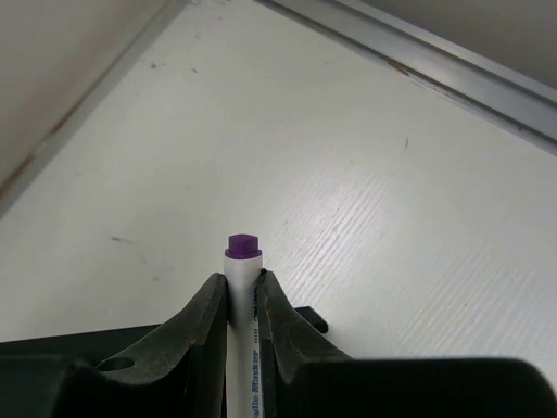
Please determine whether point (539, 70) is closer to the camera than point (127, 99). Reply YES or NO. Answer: YES
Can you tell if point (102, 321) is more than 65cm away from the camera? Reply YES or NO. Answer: NO
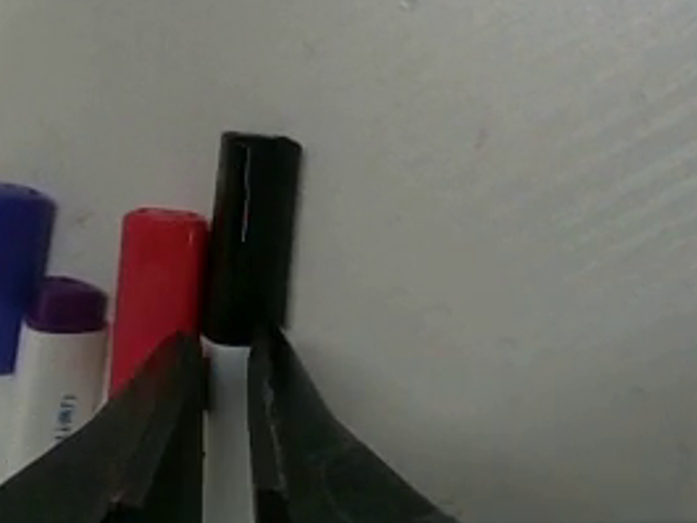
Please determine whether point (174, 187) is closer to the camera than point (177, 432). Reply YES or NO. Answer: NO
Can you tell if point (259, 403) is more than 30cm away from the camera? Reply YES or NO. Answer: NO
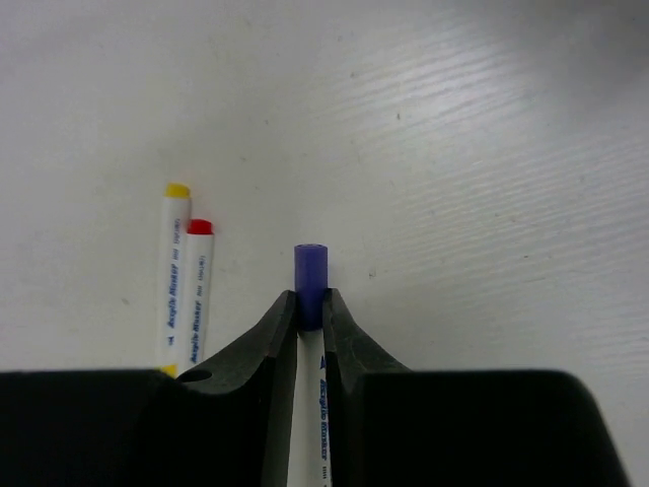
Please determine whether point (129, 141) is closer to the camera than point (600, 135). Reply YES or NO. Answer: NO
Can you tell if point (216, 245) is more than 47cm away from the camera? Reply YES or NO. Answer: NO
